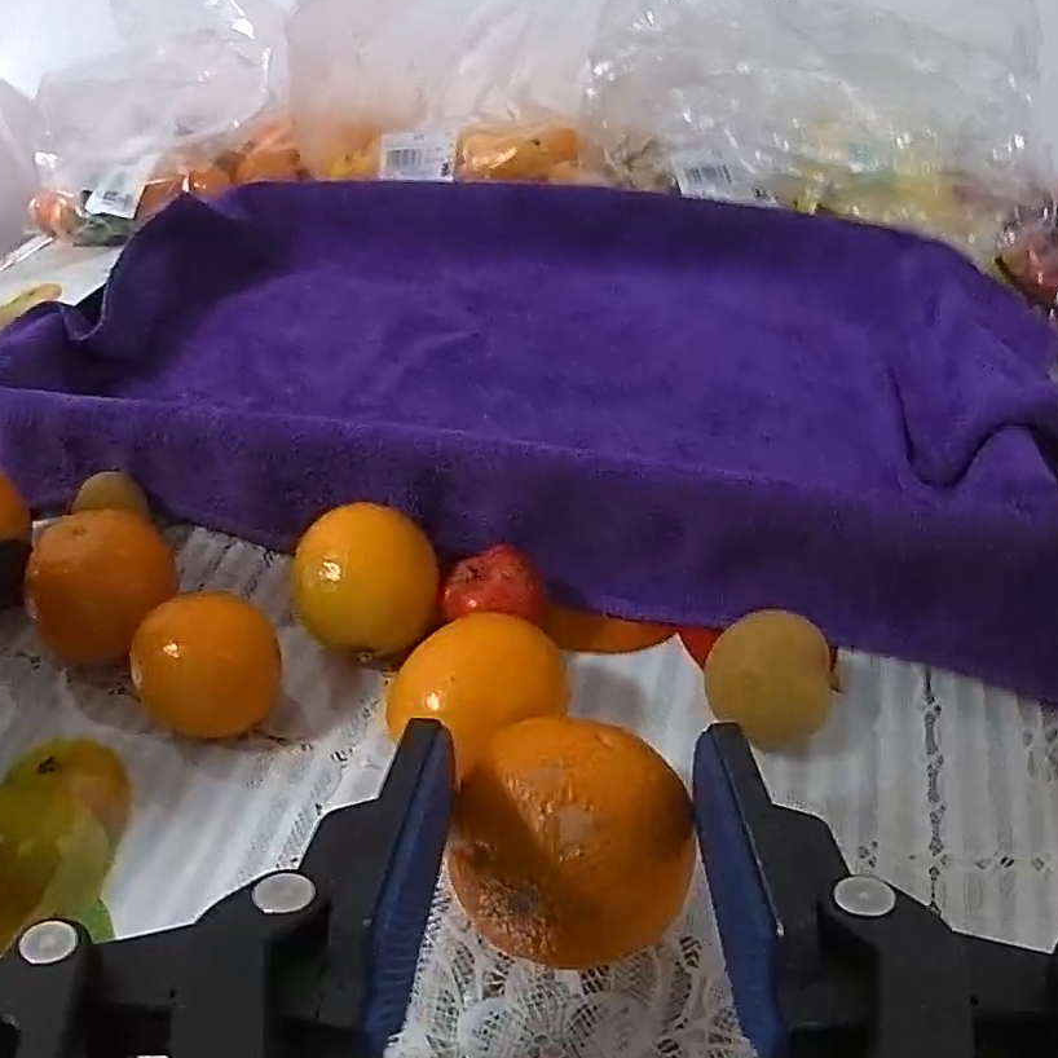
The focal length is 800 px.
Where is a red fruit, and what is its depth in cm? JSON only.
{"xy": [497, 581], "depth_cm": 17.0}
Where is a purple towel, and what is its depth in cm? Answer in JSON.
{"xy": [713, 413], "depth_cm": 24.9}
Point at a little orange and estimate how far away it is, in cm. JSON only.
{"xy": [102, 569], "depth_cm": 16.3}
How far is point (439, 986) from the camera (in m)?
0.123
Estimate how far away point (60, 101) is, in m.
0.352
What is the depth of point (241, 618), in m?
0.156
